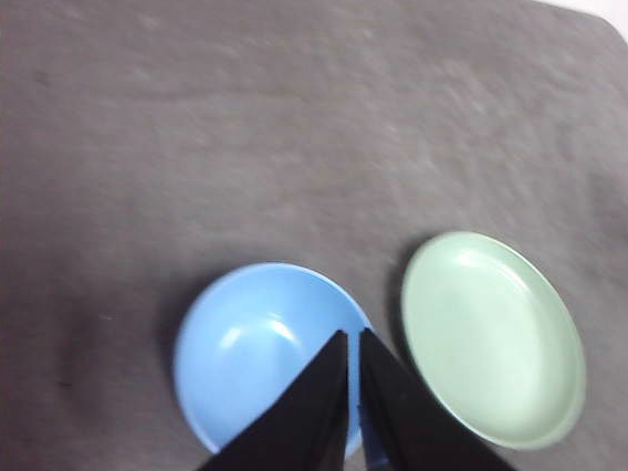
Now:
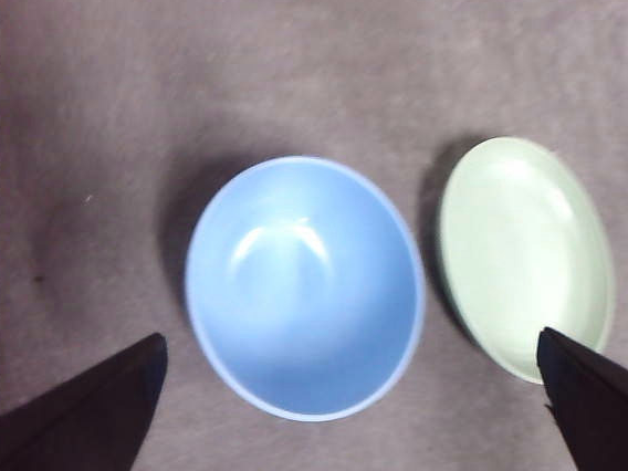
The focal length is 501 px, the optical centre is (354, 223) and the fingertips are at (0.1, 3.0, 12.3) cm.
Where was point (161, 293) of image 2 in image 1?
[163, 389]
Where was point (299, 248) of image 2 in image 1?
[275, 341]
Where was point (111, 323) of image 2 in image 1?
[122, 417]
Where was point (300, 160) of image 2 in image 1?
[271, 266]
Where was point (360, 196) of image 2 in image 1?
[326, 292]
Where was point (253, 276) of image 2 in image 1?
[237, 367]
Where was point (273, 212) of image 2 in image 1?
[252, 312]
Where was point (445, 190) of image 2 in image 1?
[404, 281]
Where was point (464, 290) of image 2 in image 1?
[430, 366]
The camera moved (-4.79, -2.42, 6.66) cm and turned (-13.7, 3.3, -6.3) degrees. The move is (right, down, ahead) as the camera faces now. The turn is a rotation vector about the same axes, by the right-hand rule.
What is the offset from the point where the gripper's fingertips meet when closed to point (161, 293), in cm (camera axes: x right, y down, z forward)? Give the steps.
In image 1: (163, 389)
Lens distortion: small
With the camera's turn undone = (163, 389) rotated by (13.7, -3.3, 6.3) degrees = (128, 243)
Parallax in y = 243 - 293 = -50 px
Pixels from centre = 243 - 223 = 20 px
Depth = (focal length * move down - pixels from centre * move ahead) / parallax = (501 * (-2.42) - 20 * 6.66) / (-50) = (-1212.42 - 133.2) / (-50) = -1345.62 / (-50) = 26.9 cm
Right of the camera = (x - centre x) * depth / focal length = (161 - 354) * 26.9 / 501 = -10.4 cm
Down from the camera = (y - centre y) * depth / focal length = (293 - 223) * 26.9 / 501 = 3.8 cm
From the fingertips = (right, down, depth) - fingertips = (-10.4, 3.8, 26.9) - (0.1, 3.0, 12.3) = (-10.5, 0.8, 14.6) cm
Between the fingers? no
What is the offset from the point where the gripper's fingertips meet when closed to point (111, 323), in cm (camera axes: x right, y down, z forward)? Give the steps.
In image 1: (122, 417)
Lens distortion: small
With the camera's turn undone = (122, 417) rotated by (13.7, -3.3, 6.3) degrees = (87, 266)
Parallax in y = 266 - 323 = -57 px
Pixels from centre = 266 - 223 = 43 px
Depth = (focal length * move down - pixels from centre * move ahead) / parallax = (501 * (-2.42) - 43 * 6.66) / (-57) = (-1212.42 - 286.38) / (-57) = -1498.8 / (-57) = 26.3 cm
Right of the camera = (x - centre x) * depth / focal length = (111 - 354) * 26.3 / 501 = -12.8 cm
Down from the camera = (y - centre y) * depth / focal length = (323 - 223) * 26.3 / 501 = 5.2 cm
From the fingertips = (right, down, depth) - fingertips = (-12.8, 5.2, 26.3) - (0.1, 3.0, 12.3) = (-12.9, 2.2, 14.0) cm
Between the fingers? no
